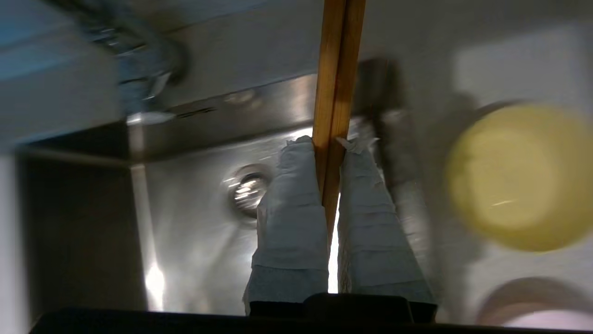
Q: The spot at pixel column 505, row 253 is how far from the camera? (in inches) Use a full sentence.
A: Looking through the camera, the spot at pixel column 505, row 253 is about 11.5 inches away.
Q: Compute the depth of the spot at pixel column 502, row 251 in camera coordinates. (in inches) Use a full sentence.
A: From the viewpoint of this photo, the spot at pixel column 502, row 251 is 11.5 inches away.
